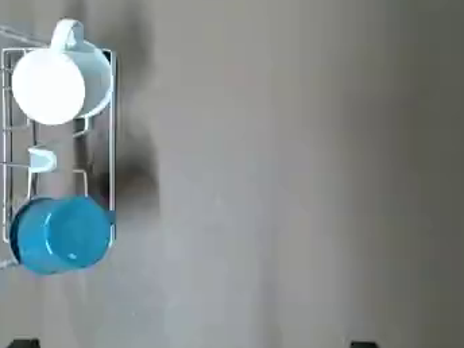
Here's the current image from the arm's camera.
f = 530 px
What's the minimum gripper opening that fits around the blue cup located at column 60, row 234 (cm)? Just the number.
9.0
Along the viewing direction, how far away is the blue cup located at column 60, row 234 (cm)? Just the number.
45.7
Let me know the depth of the white cup located at column 60, row 81. Answer in cm. Just the number.
45.2
How broad is the white cup located at column 60, row 81 (cm)? Just the number.
8.8
Kindly provide the distance between the blue cup located at column 60, row 234 and the white cup located at column 60, row 81. Answer in cm. Just the number.
13.2
